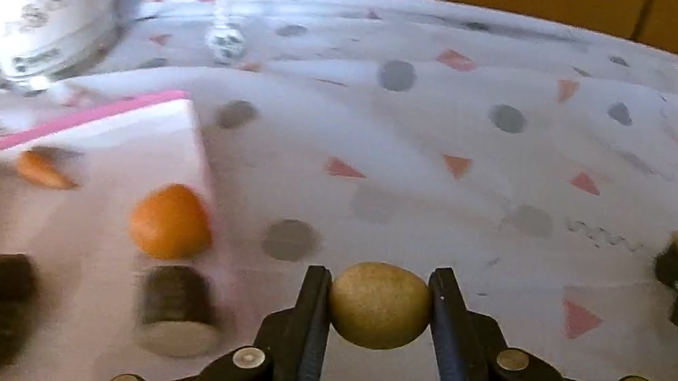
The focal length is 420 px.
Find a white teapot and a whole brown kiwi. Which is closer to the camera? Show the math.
White teapot: pixel (41, 4), depth ≈ 26.5 cm
Whole brown kiwi: pixel (380, 305), depth ≈ 10.0 cm
Depths: 10.0 < 26.5
Closer: whole brown kiwi
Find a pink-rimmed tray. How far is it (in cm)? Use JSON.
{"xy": [109, 113], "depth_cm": 24.5}
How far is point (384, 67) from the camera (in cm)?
34.2
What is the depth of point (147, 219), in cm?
17.7
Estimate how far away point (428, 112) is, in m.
0.329
